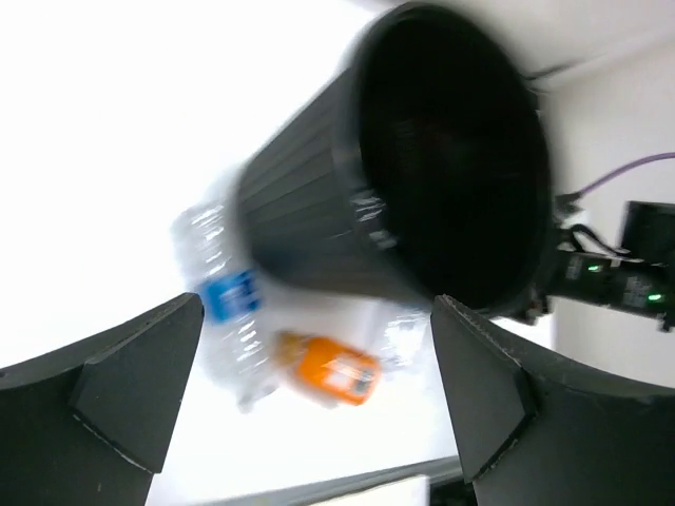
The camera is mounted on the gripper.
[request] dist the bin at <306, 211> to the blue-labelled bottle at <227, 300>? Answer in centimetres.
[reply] 14.9 cm
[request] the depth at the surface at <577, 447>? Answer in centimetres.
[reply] 6.2 cm
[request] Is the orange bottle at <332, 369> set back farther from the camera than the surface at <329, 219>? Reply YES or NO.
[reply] YES
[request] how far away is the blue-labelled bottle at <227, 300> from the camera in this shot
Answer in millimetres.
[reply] 408 mm
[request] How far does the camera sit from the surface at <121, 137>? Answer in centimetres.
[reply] 42.1 cm
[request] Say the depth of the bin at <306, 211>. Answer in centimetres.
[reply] 31.2 cm
